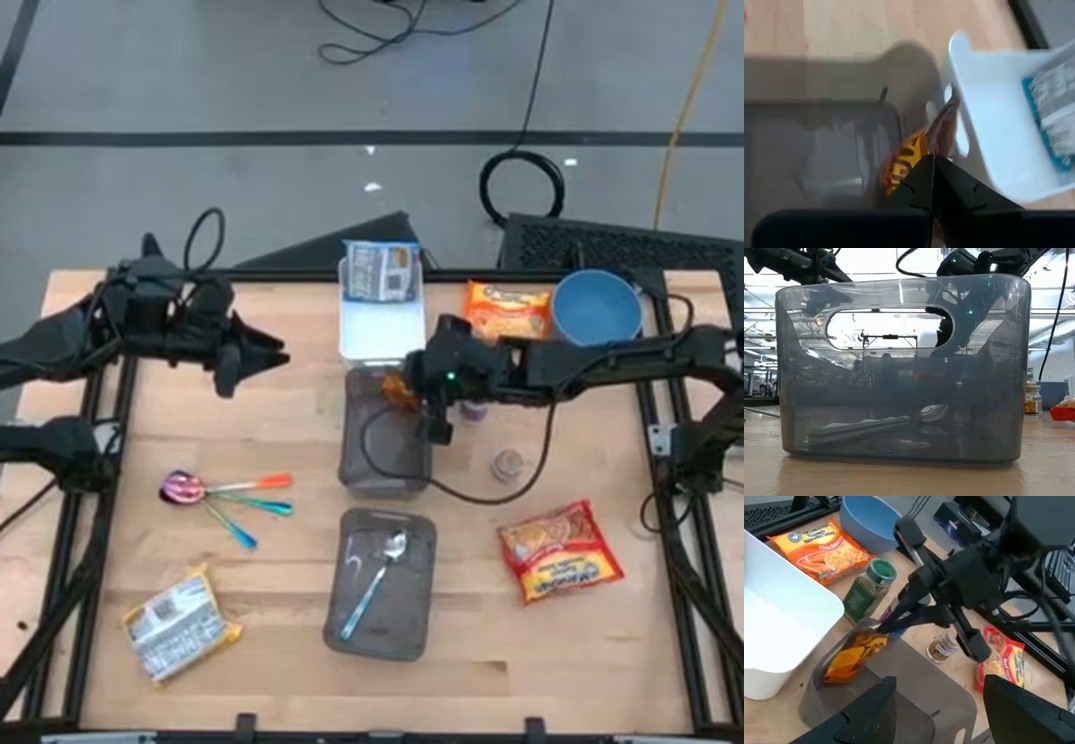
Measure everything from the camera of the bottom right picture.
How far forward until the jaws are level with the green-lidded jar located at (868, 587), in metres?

Estimated 0.298 metres.

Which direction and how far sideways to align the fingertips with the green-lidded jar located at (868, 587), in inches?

Approximately 2.9 inches to the left.

